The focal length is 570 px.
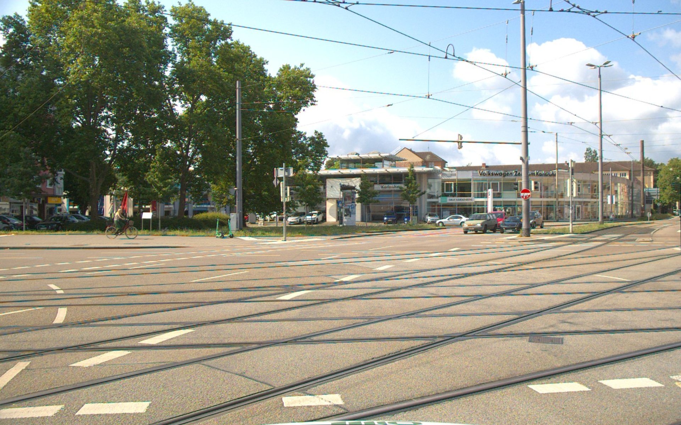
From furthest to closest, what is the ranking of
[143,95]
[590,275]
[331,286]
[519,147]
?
[143,95]
[519,147]
[590,275]
[331,286]

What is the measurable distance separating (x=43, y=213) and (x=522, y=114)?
192 ft

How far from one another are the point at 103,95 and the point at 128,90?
2.99 m

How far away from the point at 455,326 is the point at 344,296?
11.0 ft

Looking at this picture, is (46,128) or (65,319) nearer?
(65,319)

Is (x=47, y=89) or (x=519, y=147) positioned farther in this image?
(x=47, y=89)

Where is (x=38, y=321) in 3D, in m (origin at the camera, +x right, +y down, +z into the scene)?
(-4.69, 1.63, 8.73)

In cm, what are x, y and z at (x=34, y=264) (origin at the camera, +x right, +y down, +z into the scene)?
(-1017, 174, 1870)

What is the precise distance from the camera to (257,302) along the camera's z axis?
998 centimetres

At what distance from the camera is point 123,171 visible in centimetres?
5788

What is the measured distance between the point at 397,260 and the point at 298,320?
35.2 feet

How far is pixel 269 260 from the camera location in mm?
19756

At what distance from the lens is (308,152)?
2393 inches

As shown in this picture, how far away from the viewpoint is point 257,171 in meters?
56.0

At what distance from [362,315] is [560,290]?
15.1 feet

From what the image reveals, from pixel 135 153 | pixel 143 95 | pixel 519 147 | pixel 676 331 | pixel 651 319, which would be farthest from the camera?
pixel 135 153

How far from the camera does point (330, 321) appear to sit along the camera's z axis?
322 inches

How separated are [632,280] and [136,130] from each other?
41086mm

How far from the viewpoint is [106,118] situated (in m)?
54.7

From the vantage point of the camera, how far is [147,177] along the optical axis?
48414 millimetres

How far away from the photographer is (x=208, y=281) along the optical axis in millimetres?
13547

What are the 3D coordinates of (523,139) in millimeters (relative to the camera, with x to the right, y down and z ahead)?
(10633, -3998, 34360)

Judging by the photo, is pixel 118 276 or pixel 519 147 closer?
pixel 118 276
